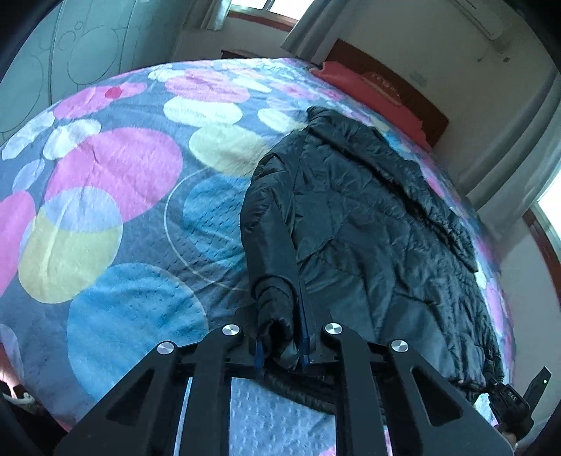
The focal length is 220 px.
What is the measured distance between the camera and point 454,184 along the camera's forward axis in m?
1.052

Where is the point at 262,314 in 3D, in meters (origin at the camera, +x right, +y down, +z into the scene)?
(-0.009, 0.034, 0.087)

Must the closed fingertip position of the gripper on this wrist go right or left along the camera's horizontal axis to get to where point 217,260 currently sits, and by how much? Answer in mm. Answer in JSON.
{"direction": "left", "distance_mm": 52}

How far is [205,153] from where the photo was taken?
0.231 meters

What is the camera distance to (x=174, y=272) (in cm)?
14.4

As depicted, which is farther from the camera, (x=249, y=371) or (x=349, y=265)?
(x=349, y=265)

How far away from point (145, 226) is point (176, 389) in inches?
5.44

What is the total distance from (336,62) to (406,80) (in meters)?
0.645

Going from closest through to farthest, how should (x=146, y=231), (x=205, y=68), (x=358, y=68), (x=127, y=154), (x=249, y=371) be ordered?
(x=249, y=371), (x=146, y=231), (x=127, y=154), (x=205, y=68), (x=358, y=68)

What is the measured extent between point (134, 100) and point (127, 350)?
0.355 metres

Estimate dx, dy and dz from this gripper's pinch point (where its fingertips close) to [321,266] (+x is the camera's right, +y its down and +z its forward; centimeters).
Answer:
(3.4, -0.7, 5.4)

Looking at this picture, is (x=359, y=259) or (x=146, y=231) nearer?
(x=146, y=231)

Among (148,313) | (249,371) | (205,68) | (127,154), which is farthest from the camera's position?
(205,68)

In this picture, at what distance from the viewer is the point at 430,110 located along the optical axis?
1.336 m

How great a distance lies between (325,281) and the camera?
0.176 m

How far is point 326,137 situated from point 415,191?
0.691ft

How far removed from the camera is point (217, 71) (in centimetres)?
45.7

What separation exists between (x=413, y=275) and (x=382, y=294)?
0.072 metres

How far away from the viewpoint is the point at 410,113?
128.3cm

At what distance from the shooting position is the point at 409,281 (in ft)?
0.696

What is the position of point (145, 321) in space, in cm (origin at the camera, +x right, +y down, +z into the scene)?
(-9.2, 5.8, 11.4)

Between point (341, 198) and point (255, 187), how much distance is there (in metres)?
0.127

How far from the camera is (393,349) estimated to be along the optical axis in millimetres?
63

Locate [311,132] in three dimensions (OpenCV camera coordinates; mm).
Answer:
(47, -168, 325)

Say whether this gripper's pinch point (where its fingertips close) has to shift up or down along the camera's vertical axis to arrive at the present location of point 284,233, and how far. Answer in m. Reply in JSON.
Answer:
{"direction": "up", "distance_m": 0.036}

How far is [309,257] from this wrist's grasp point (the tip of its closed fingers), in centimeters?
6.2
